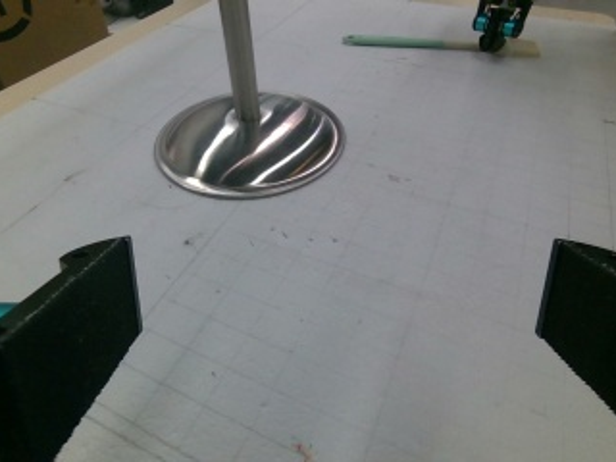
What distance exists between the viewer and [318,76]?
0.41 metres

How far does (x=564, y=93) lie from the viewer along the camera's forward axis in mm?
378

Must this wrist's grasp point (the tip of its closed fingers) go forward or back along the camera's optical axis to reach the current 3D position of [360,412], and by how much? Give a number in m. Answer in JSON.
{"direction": "forward", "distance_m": 0.067}

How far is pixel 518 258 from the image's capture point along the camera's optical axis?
24.3 cm

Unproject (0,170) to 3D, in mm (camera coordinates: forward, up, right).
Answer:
(304, 45, -230)

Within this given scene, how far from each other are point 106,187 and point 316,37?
303 millimetres

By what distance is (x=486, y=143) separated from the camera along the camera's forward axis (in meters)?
0.33

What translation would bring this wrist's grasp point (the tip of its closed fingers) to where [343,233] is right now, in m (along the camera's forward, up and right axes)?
(0.144, 0.006, 0.015)

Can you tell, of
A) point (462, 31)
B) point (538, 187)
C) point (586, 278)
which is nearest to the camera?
point (586, 278)

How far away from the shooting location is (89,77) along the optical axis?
41.1 centimetres

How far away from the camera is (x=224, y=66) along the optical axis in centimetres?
42.3

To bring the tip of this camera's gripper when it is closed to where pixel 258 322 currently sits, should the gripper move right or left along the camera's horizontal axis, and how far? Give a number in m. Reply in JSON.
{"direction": "left", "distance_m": 0.032}

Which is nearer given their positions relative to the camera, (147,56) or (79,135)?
(79,135)

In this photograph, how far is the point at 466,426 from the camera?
0.18m

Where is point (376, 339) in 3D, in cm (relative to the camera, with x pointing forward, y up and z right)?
(20.6, -5.3, 3.3)

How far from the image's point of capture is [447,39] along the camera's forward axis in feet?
1.53

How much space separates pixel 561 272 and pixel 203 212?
21.7 cm

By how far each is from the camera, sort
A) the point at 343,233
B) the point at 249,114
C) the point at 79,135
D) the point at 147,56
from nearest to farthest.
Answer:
the point at 343,233 < the point at 249,114 < the point at 79,135 < the point at 147,56

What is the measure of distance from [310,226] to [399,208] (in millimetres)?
60

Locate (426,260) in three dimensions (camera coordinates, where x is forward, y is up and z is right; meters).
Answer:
(0.242, -0.017, 0.068)

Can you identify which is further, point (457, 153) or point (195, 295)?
point (457, 153)

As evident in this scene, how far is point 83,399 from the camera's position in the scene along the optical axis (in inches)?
2.75

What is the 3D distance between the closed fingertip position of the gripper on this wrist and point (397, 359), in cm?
10.7

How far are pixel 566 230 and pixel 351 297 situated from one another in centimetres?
14.4

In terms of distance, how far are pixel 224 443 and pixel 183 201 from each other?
0.16 m

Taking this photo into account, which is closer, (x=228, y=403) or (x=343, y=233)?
(x=228, y=403)
